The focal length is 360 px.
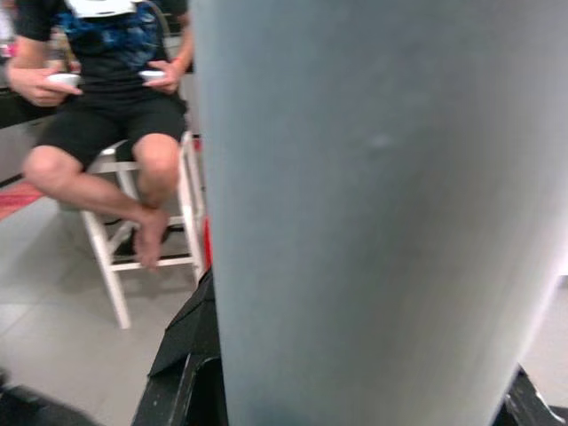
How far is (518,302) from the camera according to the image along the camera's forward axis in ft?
0.170

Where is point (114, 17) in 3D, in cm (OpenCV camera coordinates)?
(-46.5, -51.7, 96.2)

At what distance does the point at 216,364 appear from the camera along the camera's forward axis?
0.064 meters

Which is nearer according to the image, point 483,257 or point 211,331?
point 483,257

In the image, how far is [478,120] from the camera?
0.043m

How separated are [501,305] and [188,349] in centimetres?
5.2

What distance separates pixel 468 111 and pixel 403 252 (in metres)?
0.019

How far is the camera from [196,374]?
0.061 metres

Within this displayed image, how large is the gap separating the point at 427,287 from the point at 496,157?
0.75 inches

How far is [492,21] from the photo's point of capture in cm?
4.0

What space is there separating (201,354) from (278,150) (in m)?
0.040

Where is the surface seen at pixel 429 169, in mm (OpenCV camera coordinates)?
(18, -5, 44)

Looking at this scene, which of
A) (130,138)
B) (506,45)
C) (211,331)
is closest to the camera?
(506,45)

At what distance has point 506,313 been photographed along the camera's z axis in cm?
5.2

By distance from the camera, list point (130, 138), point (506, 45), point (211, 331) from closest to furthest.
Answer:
1. point (506, 45)
2. point (211, 331)
3. point (130, 138)

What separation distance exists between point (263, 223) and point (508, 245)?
33mm

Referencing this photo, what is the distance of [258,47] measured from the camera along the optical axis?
44mm

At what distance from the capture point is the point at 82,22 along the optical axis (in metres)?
0.953

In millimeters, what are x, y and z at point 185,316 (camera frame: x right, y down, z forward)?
(-21, 23, 75)

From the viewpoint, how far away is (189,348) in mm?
64

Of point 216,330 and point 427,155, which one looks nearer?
point 427,155

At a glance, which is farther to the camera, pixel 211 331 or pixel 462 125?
pixel 211 331
